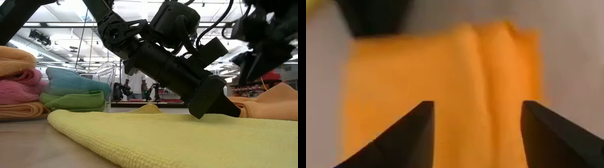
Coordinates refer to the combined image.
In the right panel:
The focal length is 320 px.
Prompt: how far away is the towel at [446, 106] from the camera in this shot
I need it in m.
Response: 0.169

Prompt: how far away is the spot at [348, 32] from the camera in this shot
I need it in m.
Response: 0.193

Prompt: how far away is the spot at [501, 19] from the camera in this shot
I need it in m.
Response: 0.188

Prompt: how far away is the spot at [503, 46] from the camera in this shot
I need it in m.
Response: 0.170

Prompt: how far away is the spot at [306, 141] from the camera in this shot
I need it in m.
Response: 0.180

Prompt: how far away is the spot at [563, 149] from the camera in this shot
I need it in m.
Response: 0.079

